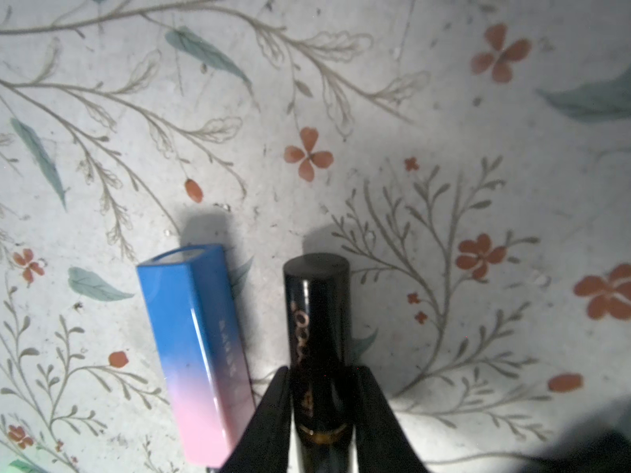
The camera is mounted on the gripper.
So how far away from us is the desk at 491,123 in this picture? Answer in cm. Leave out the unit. 6.7
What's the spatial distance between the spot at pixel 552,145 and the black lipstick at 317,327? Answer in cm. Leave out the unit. 7.6
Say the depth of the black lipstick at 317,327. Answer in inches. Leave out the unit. 3.0
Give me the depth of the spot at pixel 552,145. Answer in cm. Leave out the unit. 6.5
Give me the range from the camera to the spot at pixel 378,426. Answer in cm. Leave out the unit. 6.7
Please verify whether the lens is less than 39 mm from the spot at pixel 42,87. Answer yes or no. No.
